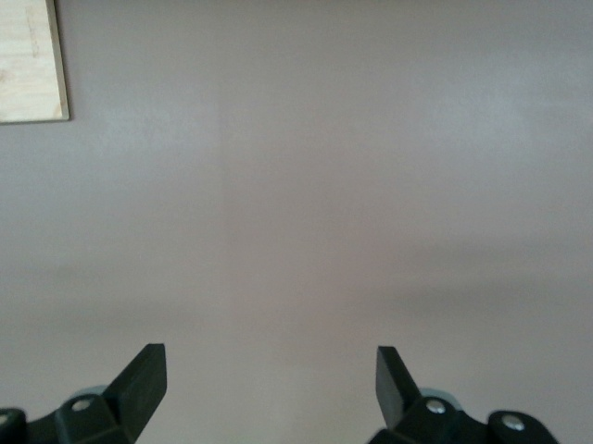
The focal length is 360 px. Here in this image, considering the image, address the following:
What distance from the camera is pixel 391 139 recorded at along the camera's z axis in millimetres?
544

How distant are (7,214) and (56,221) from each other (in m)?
0.078

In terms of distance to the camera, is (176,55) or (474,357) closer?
(176,55)

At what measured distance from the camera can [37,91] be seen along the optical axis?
531 millimetres

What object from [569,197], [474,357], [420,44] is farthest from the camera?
[474,357]

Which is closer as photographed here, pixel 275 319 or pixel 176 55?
pixel 176 55

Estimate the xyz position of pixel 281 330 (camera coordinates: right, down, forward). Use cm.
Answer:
(-2.9, 17.9, 59.6)

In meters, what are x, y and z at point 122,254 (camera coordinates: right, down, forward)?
(-0.285, 0.051, 0.578)

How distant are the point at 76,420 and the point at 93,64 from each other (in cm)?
57.6

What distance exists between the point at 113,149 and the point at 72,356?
0.363 m

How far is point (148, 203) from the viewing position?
56.4 cm

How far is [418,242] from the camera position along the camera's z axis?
0.569 metres

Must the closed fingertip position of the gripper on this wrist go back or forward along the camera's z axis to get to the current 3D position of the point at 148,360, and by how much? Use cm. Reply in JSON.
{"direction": "back", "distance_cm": 3.0}

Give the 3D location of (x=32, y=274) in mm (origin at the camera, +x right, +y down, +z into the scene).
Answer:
(-438, 84, 585)

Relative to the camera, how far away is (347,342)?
59.9 cm

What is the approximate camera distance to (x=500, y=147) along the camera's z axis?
0.544 meters

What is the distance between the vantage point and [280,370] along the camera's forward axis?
60.8 cm

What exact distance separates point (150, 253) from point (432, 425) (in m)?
0.555

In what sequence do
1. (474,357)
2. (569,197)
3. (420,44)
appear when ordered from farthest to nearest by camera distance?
1. (474,357)
2. (569,197)
3. (420,44)

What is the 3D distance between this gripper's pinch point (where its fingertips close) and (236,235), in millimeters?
418

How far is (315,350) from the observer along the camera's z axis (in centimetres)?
60.1

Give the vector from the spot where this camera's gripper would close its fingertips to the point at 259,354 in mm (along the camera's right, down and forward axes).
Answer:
(-55, 162, 440)

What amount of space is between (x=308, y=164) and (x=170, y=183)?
8.55 inches

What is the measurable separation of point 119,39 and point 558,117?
2.180 feet

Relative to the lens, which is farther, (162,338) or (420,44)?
(162,338)

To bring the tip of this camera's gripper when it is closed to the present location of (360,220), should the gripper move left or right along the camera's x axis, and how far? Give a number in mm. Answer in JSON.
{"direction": "right", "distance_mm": 108}

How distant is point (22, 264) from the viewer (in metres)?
0.583
